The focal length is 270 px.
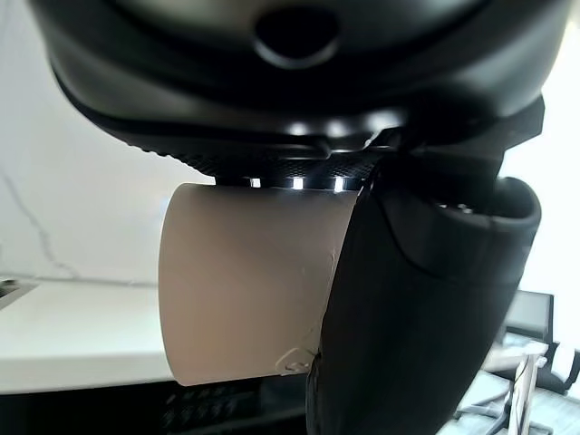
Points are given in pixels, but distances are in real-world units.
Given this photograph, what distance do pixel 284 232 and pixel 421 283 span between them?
0.162 feet

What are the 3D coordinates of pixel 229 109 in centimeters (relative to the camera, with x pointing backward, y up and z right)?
(-5.7, 2.5, -1.5)

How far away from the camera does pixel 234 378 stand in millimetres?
97

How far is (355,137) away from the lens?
64 mm

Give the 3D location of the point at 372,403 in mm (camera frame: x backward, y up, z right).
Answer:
(-79, -50, 20)

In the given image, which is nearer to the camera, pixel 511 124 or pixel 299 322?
pixel 511 124

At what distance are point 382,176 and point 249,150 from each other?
0.033 metres

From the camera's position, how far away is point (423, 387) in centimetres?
7.4

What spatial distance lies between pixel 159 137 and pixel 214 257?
0.044 meters

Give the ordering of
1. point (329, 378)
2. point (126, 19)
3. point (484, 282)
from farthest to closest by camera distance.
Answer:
point (329, 378)
point (484, 282)
point (126, 19)

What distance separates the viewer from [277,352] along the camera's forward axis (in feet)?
0.318

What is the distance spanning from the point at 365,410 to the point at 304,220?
6.2 centimetres

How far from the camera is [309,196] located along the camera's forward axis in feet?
0.340

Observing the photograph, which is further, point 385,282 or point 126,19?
point 385,282

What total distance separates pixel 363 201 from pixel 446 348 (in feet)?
0.141

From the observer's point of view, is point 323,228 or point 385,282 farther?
point 323,228

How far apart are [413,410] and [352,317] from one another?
0.097ft

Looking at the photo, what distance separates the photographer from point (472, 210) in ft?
0.205

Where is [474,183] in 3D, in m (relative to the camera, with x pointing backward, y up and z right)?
(-0.064, 0.011, 0.040)

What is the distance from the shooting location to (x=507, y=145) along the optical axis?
0.062 metres

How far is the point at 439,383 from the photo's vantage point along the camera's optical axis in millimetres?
73

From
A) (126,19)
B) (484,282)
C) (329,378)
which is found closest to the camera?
(126,19)

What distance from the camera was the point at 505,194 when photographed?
65mm
